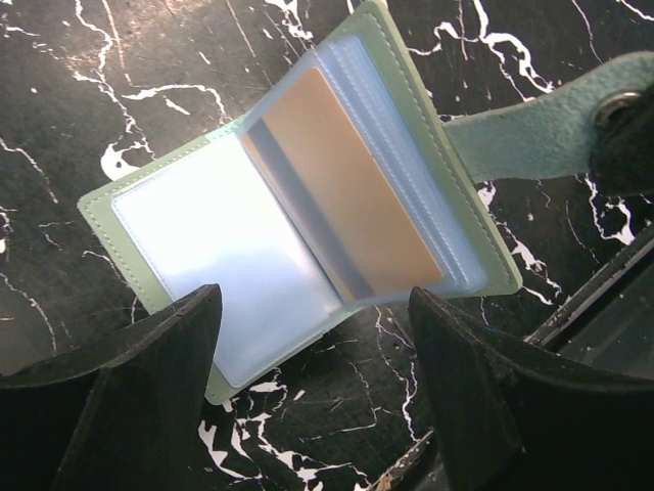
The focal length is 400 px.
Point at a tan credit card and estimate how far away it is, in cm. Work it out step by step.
Location: (305, 145)
Edge pixels: (278, 101), (395, 291)
Apparent size = √((395 − 278)² + (291 − 101)²) = 223 px
Real size ≈ 8.4 cm
Depth = focal length × real size ÷ apparent size = 400 × 8.4 ÷ 223 = 15.1 cm
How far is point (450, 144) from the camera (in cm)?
11.8
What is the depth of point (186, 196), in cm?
16.4
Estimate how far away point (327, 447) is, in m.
0.195
